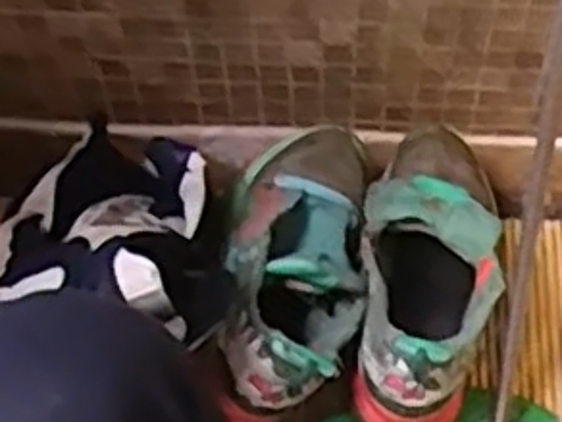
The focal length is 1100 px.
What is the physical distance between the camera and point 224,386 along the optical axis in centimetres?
79.3

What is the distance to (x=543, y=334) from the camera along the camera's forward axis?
935 mm

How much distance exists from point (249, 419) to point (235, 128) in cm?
36.2

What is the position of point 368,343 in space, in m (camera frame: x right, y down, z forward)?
(0.067, 0.102, 0.841)

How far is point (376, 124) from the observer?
3.502 ft

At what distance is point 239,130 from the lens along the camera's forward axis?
1.10 m

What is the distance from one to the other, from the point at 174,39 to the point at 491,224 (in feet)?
1.07

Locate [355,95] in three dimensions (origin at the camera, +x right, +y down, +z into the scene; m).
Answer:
(0.071, -0.110, 1.041)

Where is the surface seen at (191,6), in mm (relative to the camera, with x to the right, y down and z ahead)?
(-76, -176, 961)

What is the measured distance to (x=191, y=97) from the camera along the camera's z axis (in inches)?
41.77

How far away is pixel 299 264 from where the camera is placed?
0.83m

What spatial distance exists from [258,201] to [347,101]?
0.17m

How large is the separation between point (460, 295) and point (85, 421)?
0.58 meters

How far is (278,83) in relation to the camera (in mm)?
1029

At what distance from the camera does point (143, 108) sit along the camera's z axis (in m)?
1.08

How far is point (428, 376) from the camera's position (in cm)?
79.3
